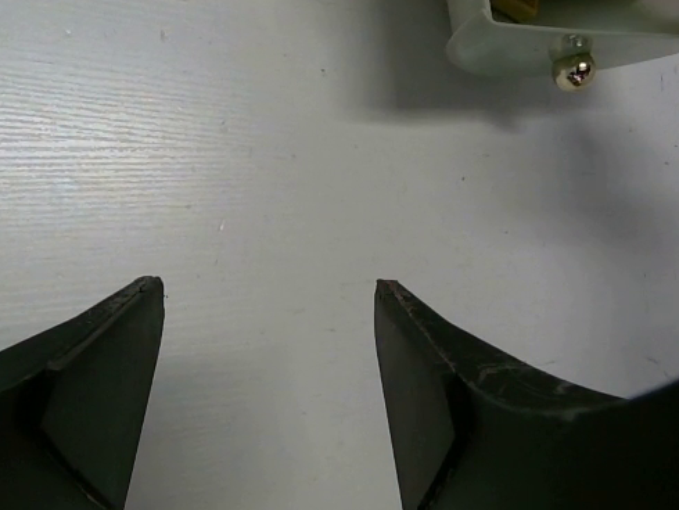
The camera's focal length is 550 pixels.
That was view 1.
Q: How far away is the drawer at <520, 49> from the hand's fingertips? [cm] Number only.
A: 20.6
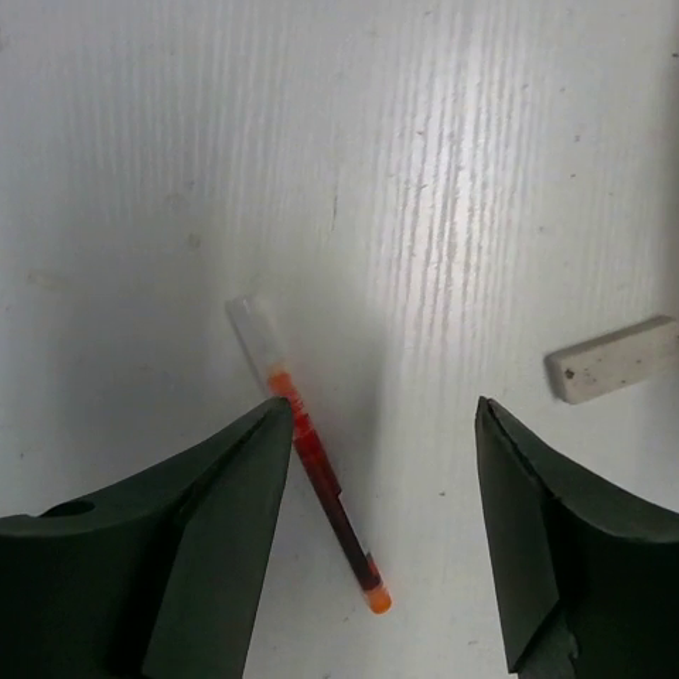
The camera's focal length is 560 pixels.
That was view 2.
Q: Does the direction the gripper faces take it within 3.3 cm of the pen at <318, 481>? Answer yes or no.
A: No.
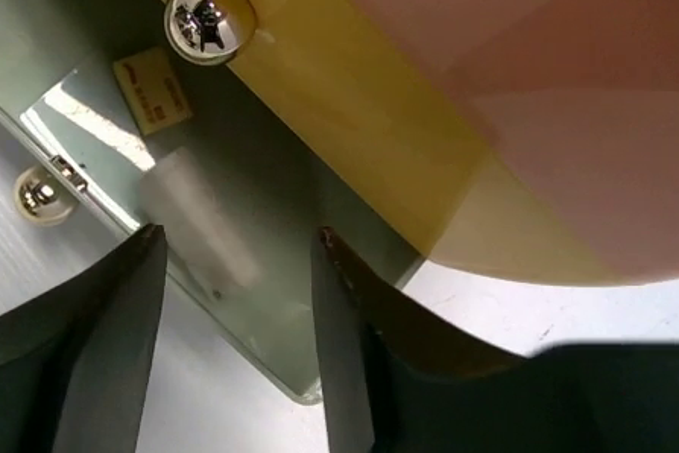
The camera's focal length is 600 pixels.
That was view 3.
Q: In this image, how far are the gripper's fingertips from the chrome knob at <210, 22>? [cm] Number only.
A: 5.3
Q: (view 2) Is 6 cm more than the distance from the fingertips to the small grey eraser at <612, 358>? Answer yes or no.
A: No.
